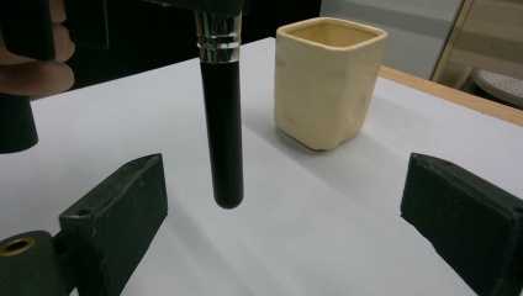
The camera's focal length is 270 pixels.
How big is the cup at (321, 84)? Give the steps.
Actual size ≈ 13.6 cm
Endpoints: (309, 147), (335, 19)
Apparent size = sqrt((335 - 309)^2 + (147 - 19)^2) = 131 px
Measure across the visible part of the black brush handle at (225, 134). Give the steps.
Actual size ≈ 1.5 cm
Endpoints: (208, 136), (241, 134)
Apparent size = sqrt((241 - 208)^2 + (136 - 134)^2) = 33 px
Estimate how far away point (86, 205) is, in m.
0.062
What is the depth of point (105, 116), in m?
0.337
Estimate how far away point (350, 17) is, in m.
1.469
